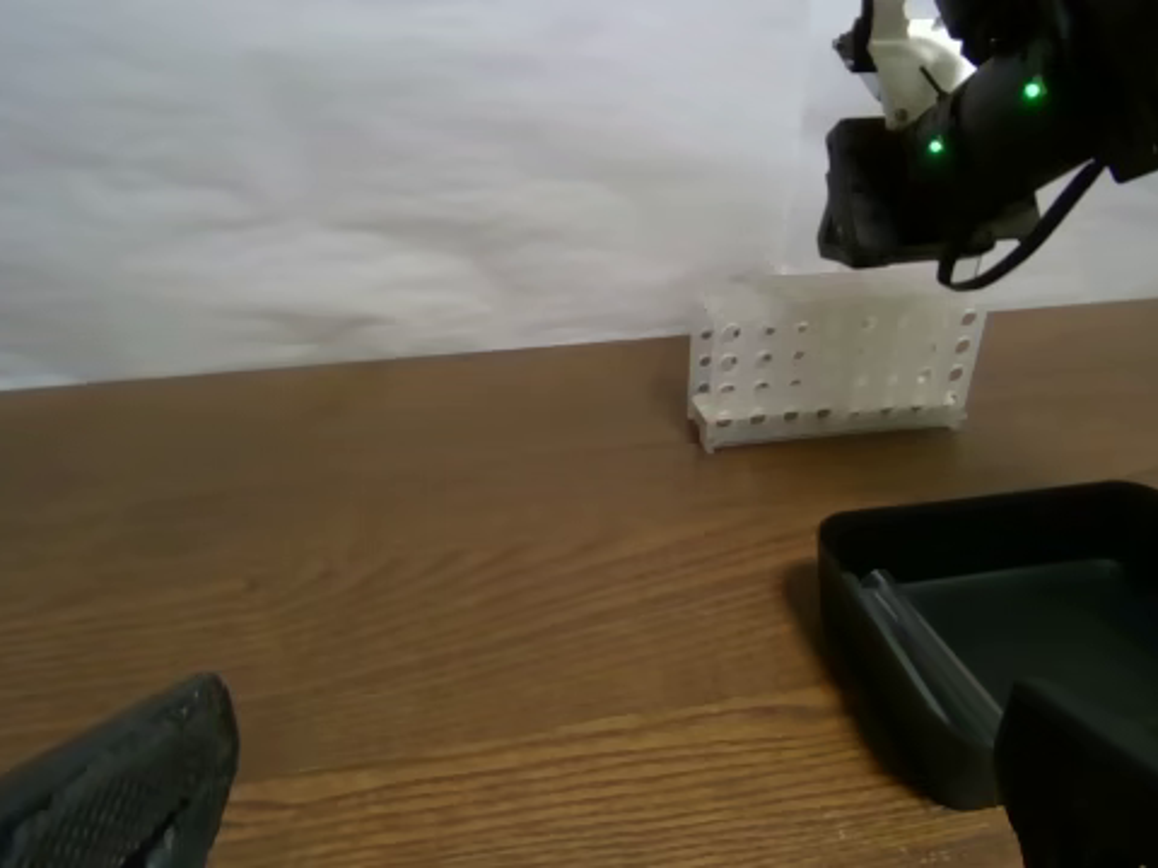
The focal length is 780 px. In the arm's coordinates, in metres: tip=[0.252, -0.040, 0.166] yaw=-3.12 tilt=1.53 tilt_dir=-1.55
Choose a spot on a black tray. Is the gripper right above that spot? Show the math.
Black tray: at (1079, 587)
Spot straight below the gripper: below the image
Gap right in the image ≈ 0.221 m
Gap up in the image ≈ 0.236 m
Image right, in the arm's axes = (cos(yaw), sin(yaw)) = (cos(-3.12), sin(-3.12)) = (-1.000, -0.022)
Image up, in the arm's axes = (-sin(yaw), cos(yaw)) = (0.022, -1.000)
Move = gap right · image right + gap up · image up = 0.221 · (-1.000, -0.022) + 0.236 · (0.022, -1.000) = (-0.216, -0.241) m
New position = tip + move = (0.252, -0.040) + (-0.216, -0.241) = (0.036, -0.281) m
Distance to move = √((-0.216)² + (-0.241)²) = 0.324 m
Lined up (within 0.02 m)? 0.324 ≥ 0.02, so no
